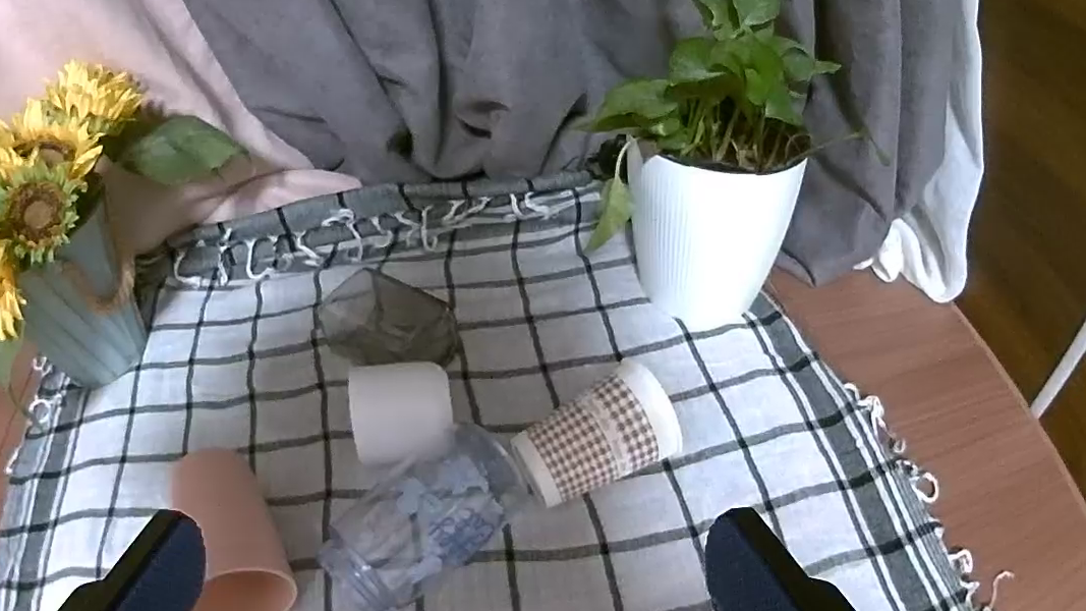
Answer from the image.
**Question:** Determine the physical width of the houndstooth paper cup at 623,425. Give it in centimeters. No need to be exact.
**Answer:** 6

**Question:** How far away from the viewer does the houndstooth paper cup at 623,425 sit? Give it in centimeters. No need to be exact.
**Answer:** 38

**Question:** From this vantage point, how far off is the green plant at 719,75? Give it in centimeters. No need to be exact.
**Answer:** 35

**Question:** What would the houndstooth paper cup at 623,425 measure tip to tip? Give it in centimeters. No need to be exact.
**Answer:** 10

